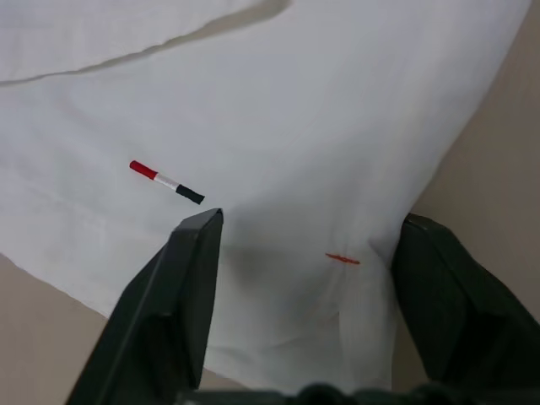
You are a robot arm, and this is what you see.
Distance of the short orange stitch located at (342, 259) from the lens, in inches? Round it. It's 4 inches away.
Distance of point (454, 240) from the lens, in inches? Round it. It's 3 inches away.
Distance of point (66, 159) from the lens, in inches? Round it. It's 5 inches away.
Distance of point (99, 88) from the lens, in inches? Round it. It's 5 inches away.
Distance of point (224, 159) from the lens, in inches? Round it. It's 4 inches away.
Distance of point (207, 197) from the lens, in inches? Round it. It's 4 inches away.
